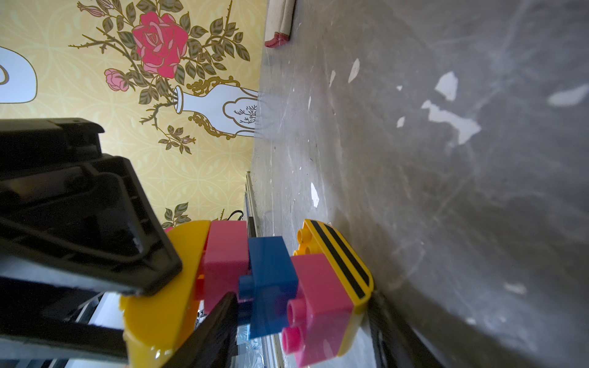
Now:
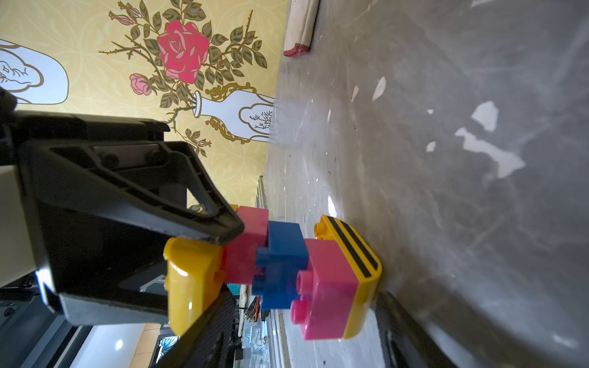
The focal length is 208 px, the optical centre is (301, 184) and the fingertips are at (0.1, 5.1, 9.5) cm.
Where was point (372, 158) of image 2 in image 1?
[349, 139]
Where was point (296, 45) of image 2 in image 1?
[276, 34]
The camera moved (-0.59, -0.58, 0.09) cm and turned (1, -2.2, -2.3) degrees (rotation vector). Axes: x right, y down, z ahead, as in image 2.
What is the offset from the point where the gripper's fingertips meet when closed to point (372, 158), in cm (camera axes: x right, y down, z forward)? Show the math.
In image 1: (349, 139)
Lens distortion: small, but non-square pixels can throw off triangulation
Estimated depth ≈ 10.0 cm
Right of the camera = (x − centre x) × depth ÷ focal length = (372 − 301) × 10.0 ÷ 208 = 3.4 cm
Down from the camera = (y − centre y) × depth ÷ focal length = (158 − 184) × 10.0 ÷ 208 = -1.2 cm
From the fingertips = (right, down, depth) − fingertips = (3.4, -1.2, 10.0) − (0.1, 5.1, 9.5) = (3.3, -6.3, 0.5) cm
If I closed now, would that point be between the fingertips? no
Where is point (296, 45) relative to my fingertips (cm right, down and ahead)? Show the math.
In image 1: (276, 34)
Lens distortion: small
Corrected for the turn = (276, 34) rotated by (-1, 2.2, 2.3) degrees = (290, 39)
Disparity in x = 290 − 296 = -6 px, too small to triangulate
Estimated depth ≈ 23.2 cm
Right of the camera ≈ -0.6 cm
Down from the camera ≈ -14.5 cm
From the fingertips = (right, down, depth) − fingertips = (-0.6, -14.5, 23.2) − (0.1, 5.1, 9.5) = (-0.7, -19.6, 13.7) cm
If I closed now, would that point be between the fingertips? no
